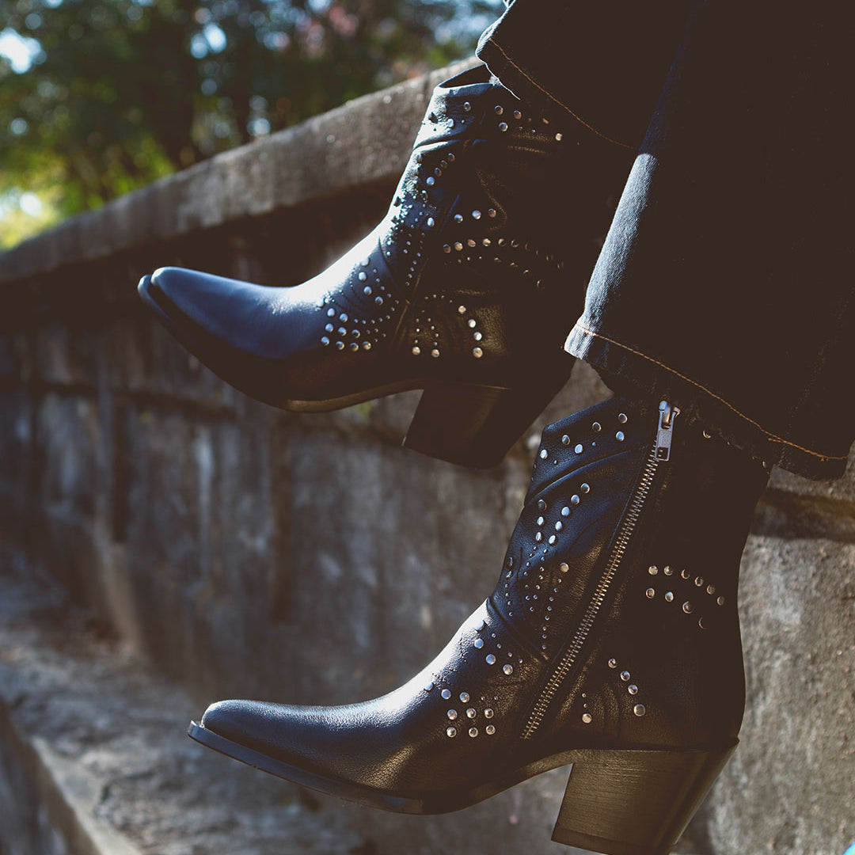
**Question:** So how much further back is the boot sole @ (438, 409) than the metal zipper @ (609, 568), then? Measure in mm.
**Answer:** 122

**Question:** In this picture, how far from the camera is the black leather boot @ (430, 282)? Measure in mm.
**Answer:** 784

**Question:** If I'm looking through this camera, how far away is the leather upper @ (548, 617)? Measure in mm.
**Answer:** 715

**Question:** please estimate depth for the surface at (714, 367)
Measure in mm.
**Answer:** 653

